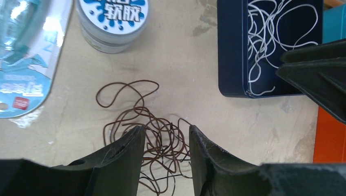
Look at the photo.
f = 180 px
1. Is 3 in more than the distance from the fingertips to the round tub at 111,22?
no
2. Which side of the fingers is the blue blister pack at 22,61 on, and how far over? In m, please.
left by 0.151 m
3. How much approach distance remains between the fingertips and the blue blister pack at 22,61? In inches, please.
approximately 2.7 in
